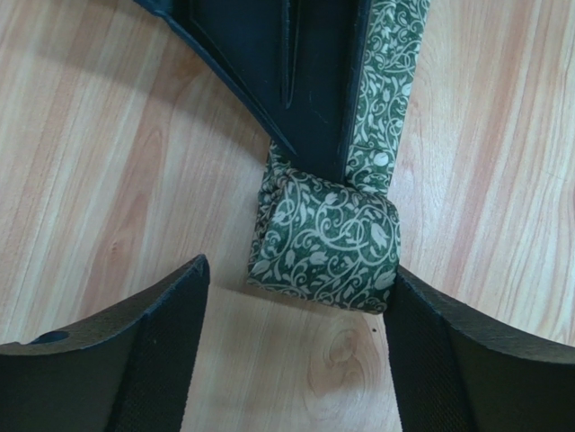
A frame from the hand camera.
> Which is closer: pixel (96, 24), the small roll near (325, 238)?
It's the small roll near (325, 238).
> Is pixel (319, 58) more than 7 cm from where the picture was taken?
yes
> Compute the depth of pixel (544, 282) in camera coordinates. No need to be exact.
About 17 cm.
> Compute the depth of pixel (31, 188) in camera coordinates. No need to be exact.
It's about 16 cm away.
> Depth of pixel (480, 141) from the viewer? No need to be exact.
About 17 cm.
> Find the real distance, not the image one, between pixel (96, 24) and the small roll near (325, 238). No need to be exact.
It comes to 13 cm.
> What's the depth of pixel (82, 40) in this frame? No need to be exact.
The depth is 16 cm.
